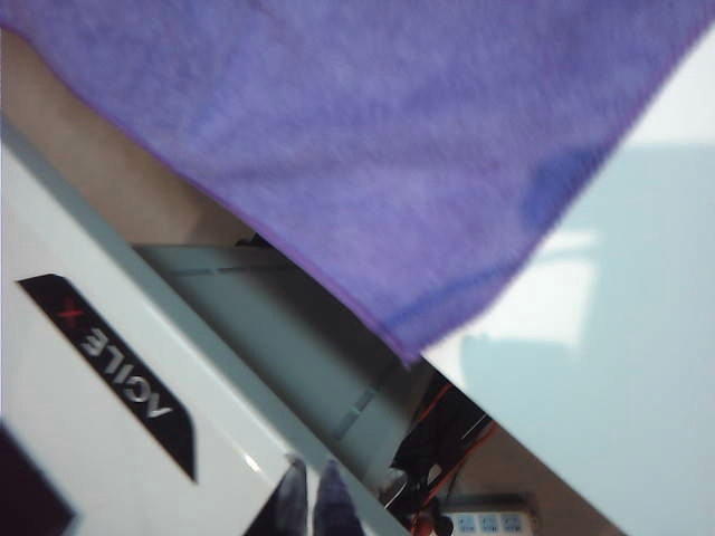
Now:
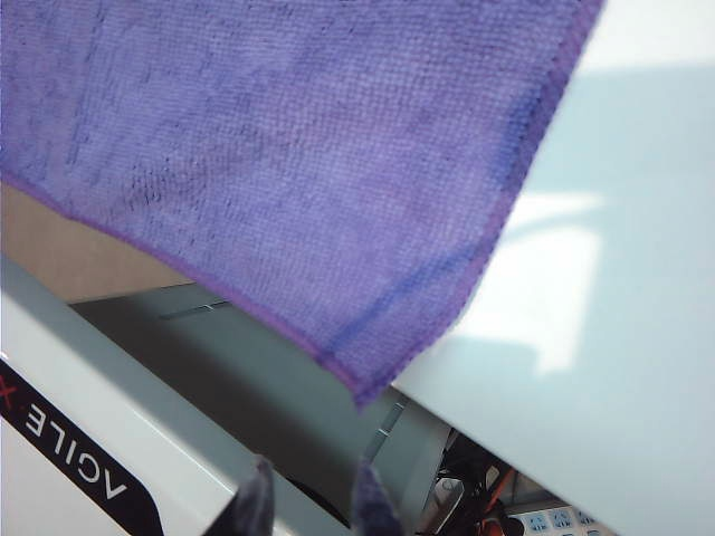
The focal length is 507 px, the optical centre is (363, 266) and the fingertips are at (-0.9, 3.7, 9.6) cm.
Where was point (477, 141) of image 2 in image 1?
[528, 190]
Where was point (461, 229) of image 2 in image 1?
[502, 250]
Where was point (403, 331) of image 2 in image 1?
[442, 315]
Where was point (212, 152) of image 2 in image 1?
[319, 153]
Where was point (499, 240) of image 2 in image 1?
[527, 262]
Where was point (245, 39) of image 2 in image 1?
[367, 77]
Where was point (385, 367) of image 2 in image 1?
[424, 339]
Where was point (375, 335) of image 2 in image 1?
[419, 315]
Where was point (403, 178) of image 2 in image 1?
[468, 204]
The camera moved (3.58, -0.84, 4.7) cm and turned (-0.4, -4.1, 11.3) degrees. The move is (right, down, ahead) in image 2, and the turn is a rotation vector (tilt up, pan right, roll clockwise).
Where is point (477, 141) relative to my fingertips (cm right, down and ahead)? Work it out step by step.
Same point in image 1: (528, 190)
Lens distortion: small
With the camera's turn undone = (528, 190) rotated by (0.4, 4.1, -11.3) degrees = (550, 149)
Parallax in x = 550 - 477 = 73 px
Pixels from centre = 550 - 363 = 187 px
Depth = (focal length × move right - pixels from centre × move ahead) / parallax = (507 × 3.58 - 187 × 4.7) / 73 = (1815.06 - 878.9) / 73 = 936.16 / 73 = 12.8 cm
Right of the camera = (x - centre x) × depth / focal length = (477 - 363) × 12.8 / 507 = 2.9 cm
Down from the camera = (y - centre y) × depth / focal length = (141 - 266) × 12.8 / 507 = -3.2 cm
From the fingertips = (right, down, depth) - fingertips = (2.9, -3.2, 12.8) - (-0.9, 3.7, 9.6) = (3.8, -6.9, 3.2) cm
Between the fingers? no
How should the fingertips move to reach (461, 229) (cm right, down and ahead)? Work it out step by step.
Same point in image 1: (502, 250)
Lens distortion: small
With the camera's turn undone = (502, 250) rotated by (0.4, 4.1, -11.3) degrees = (535, 215)
Parallax in x = 535 - 461 = 74 px
Pixels from centre = 535 - 363 = 172 px
Depth = (focal length × move right - pixels from centre × move ahead) / parallax = (507 × 3.58 - 172 × 4.7) / 74 = (1815.06 - 808.4) / 74 = 1006.66 / 74 = 13.6 cm
Right of the camera = (x - centre x) × depth / focal length = (461 - 363) × 13.6 / 507 = 2.6 cm
Down from the camera = (y - centre y) × depth / focal length = (229 - 266) × 13.6 / 507 = -1.0 cm
From the fingertips = (right, down, depth) - fingertips = (2.6, -1.0, 13.6) - (-0.9, 3.7, 9.6) = (3.5, -4.7, 4.0) cm
Between the fingers? no
